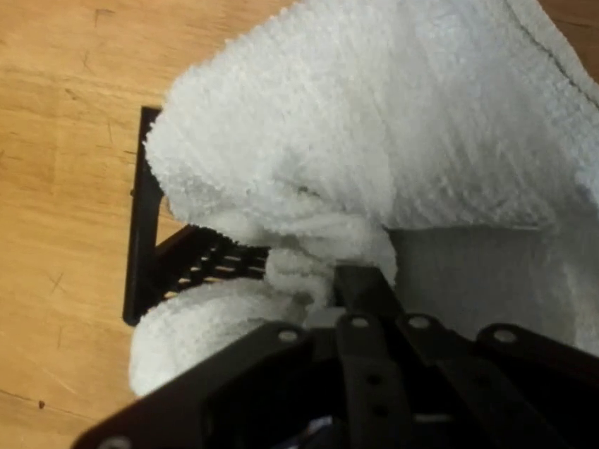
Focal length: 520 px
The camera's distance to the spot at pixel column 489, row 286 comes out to sixteen centimetres.
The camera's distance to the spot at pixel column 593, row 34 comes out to twenty-seven centimetres.
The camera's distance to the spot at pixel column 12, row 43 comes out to thirty centimetres.
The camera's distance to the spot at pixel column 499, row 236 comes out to sixteen centimetres.
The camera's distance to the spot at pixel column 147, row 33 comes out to twenty-nine centimetres.
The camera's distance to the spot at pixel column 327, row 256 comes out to sixteen centimetres.
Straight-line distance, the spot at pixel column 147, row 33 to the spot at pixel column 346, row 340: twenty-four centimetres.
